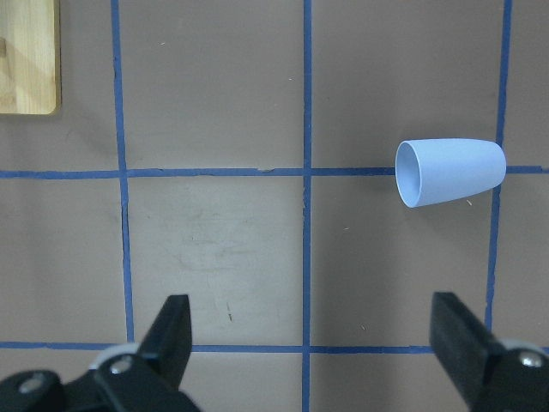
<question>Depth to the surface at (345, 119), please. Give it in millimetres. Leave out the unit.</question>
<answer>503</answer>
<question>Distance between the surface at (345, 119) and the surface at (214, 234) please
Give it in millimetres. Leave out the unit.</question>
<answer>223</answer>
<question>How far does the camera sit from the surface at (478, 392) in millimetres? Leave out the unit.</question>
<answer>79</answer>
<question>Between the surface at (478, 392) and the surface at (535, 293), what's the distance in millimetres? Leave out the unit.</question>
<answer>536</answer>
<question>Depth reading at the surface at (512, 148) in millimetres? Leave out the unit.</question>
<answer>501</answer>
<question>For this image, determine the depth of the surface at (535, 293). Give it in millimetres. Leave out the unit.</question>
<answer>521</answer>
<question>Say the depth of the surface at (214, 234). Give it in millimetres. Leave out the unit.</question>
<answer>526</answer>
